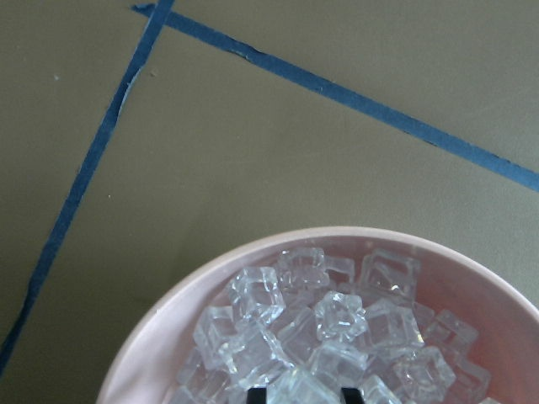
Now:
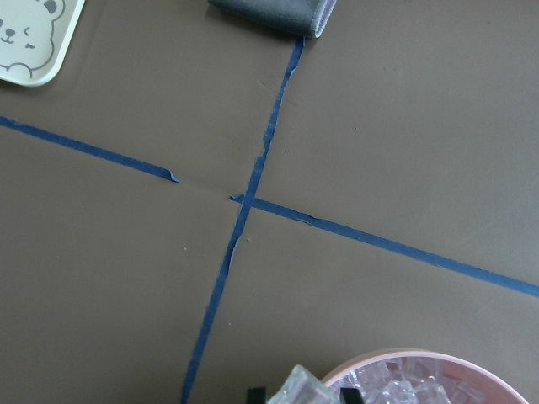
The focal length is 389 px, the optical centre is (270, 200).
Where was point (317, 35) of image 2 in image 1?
out of view
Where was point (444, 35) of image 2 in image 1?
out of view
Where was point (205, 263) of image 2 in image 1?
[84, 103]
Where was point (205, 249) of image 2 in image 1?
[87, 82]
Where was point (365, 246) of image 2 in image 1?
[330, 103]
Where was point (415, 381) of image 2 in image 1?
[371, 298]
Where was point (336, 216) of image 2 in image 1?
[291, 53]
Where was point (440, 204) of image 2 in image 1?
[454, 51]
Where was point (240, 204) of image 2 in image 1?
[147, 19]
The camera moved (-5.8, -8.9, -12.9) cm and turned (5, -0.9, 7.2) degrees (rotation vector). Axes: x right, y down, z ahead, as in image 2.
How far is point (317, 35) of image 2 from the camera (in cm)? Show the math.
In image 1: out of view, so can't triangulate
Depth by eye ~ 39.3 cm
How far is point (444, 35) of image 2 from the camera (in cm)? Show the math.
In image 1: out of view, so can't triangulate
Depth by eye ~ 39.2 cm
